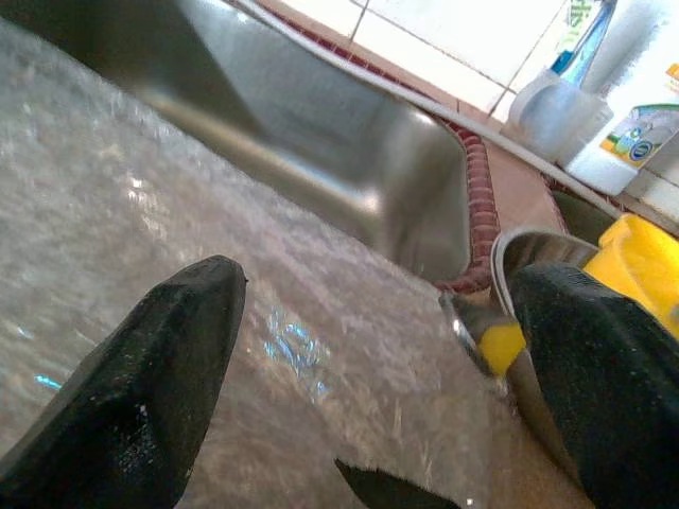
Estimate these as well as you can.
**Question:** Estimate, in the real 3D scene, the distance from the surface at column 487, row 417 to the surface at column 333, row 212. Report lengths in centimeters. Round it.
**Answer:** Approximately 38 centimeters.

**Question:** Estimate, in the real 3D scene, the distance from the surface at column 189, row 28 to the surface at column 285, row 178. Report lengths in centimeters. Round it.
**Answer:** Approximately 18 centimeters.

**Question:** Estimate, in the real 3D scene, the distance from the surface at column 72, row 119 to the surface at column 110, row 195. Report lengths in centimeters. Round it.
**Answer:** Approximately 4 centimeters.

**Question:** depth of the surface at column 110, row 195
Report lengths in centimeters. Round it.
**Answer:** Approximately 12 centimeters.

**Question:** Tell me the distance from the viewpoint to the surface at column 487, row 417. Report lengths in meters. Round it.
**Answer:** Approximately 0.12 meters.

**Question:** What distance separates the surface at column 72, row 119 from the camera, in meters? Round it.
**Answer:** Roughly 0.14 meters from the viewpoint.

